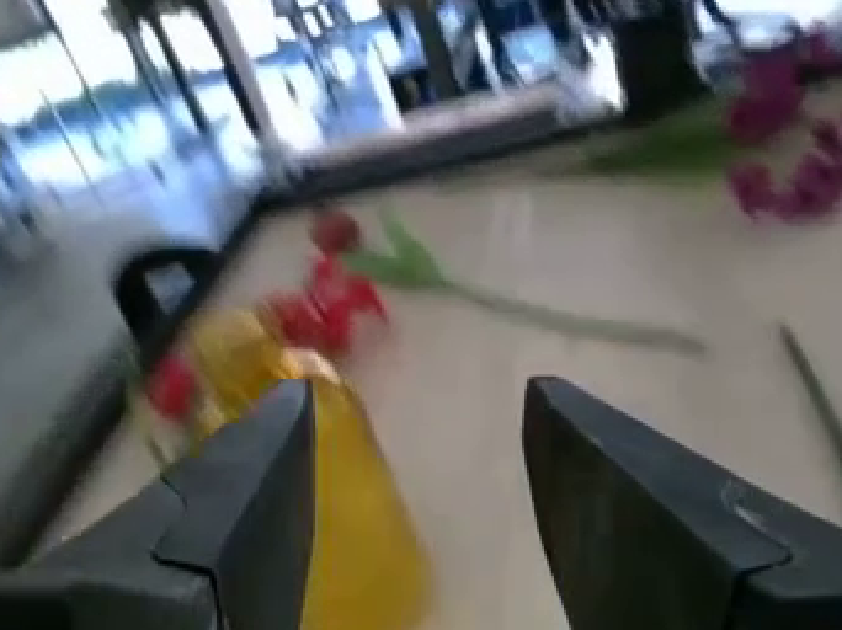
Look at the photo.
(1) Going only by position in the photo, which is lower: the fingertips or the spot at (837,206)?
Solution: In the photo, the fingertips appear lower than the spot at (837,206).
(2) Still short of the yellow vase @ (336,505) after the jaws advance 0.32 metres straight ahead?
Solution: No.
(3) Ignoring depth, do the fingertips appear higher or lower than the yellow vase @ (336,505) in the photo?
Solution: The fingertips are higher in the photo.
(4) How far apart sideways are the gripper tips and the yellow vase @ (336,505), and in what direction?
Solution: My estimate is 0.014 metres to the left.
